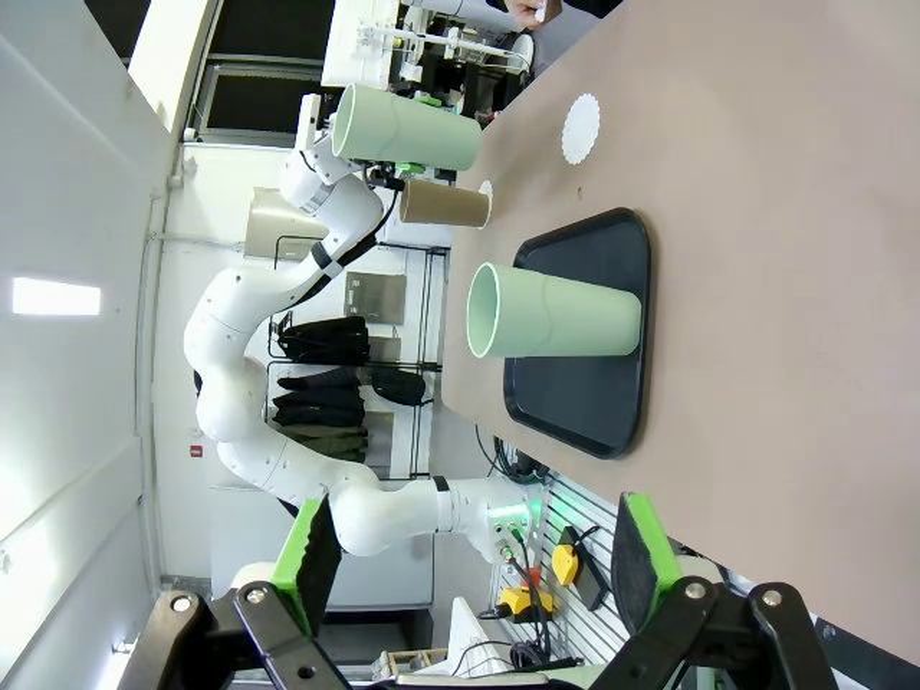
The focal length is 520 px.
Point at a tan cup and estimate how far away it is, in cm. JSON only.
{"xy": [426, 201], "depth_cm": 90.2}
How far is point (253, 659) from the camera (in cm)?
9.9
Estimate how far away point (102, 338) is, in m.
2.779
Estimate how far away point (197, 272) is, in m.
3.839
